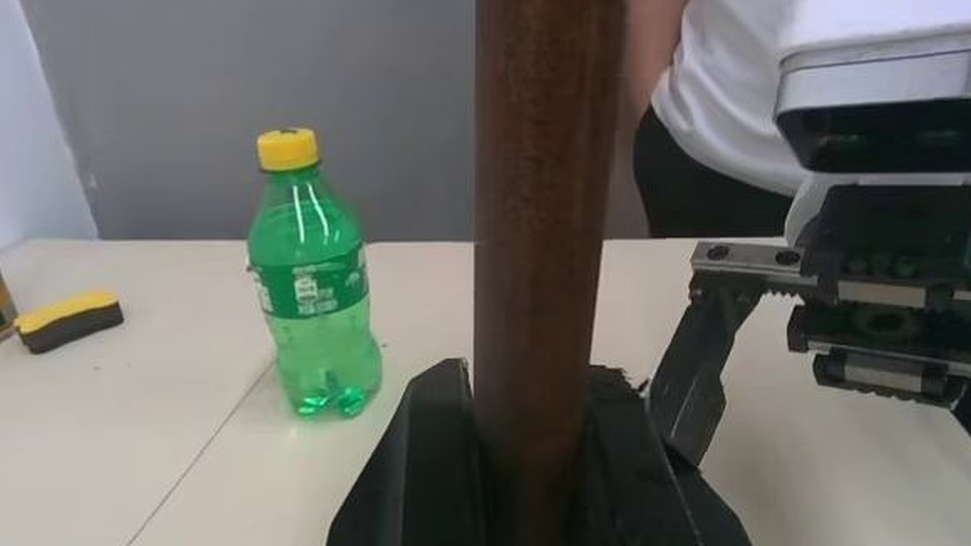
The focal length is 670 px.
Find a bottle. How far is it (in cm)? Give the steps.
Location: (305, 242)
Opposite edges: (287, 130), (330, 409)
Span in the image = √((330 - 287)² + (409 - 130)²) = 282 px
Physical span ≈ 15.4 cm
Depth = focal length × physical span / span in the image = 670 × 15.4 / 282 = 36.6 cm
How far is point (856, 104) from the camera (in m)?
0.12
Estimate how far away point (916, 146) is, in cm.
13.6
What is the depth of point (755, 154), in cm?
61.8
